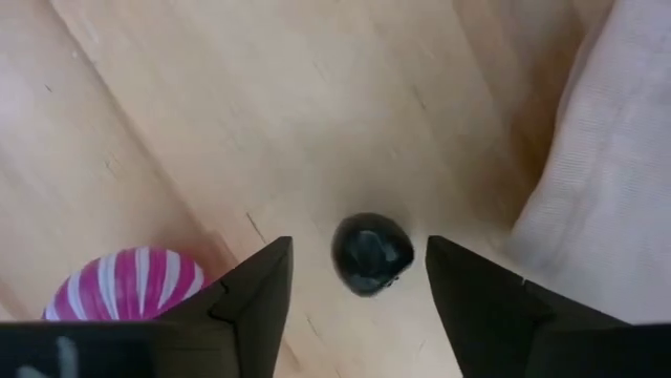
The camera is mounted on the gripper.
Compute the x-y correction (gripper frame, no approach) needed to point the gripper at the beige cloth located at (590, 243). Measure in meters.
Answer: Right: 0.057 m / up: 0.012 m.
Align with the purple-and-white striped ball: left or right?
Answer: Left.
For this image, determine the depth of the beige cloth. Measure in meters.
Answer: 0.088 m.
